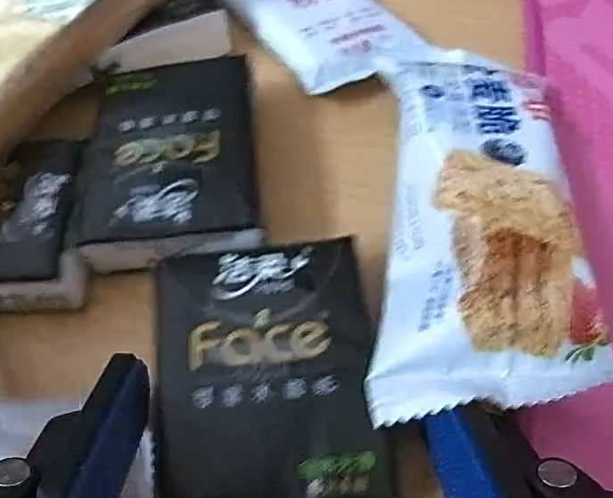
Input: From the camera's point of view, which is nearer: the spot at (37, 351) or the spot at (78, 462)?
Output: the spot at (78, 462)
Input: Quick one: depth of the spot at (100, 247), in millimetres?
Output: about 128 mm
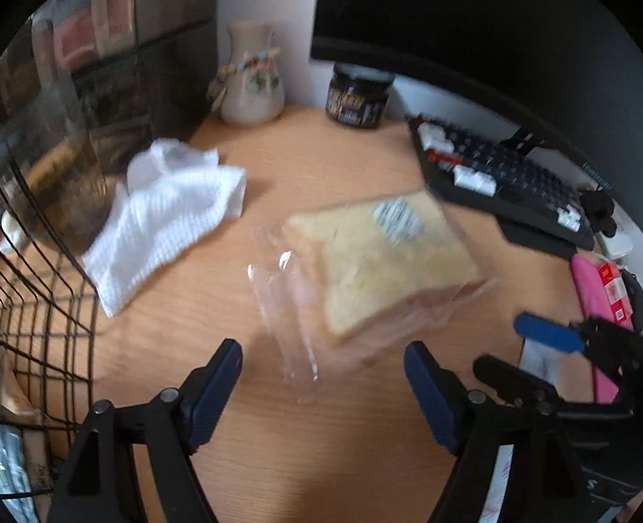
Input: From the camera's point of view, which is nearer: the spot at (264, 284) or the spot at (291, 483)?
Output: the spot at (291, 483)
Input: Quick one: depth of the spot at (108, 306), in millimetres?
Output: about 116 mm
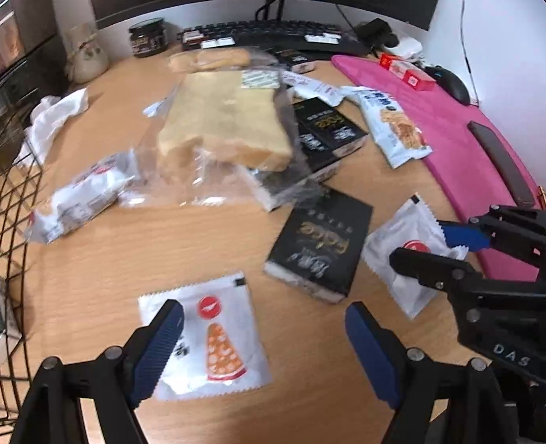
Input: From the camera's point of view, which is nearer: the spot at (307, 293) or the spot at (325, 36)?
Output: the spot at (307, 293)
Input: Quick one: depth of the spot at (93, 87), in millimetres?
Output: about 262 mm
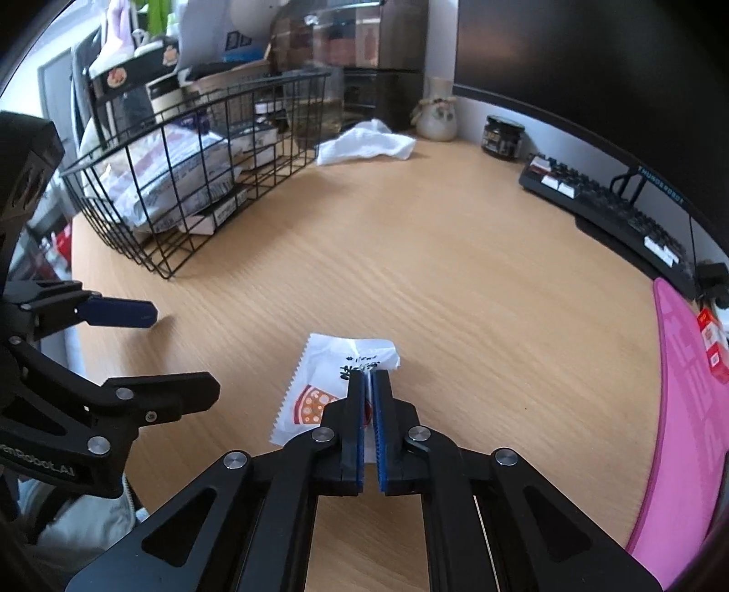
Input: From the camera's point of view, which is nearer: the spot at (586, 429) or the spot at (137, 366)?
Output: the spot at (586, 429)
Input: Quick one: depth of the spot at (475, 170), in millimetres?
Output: about 314 mm
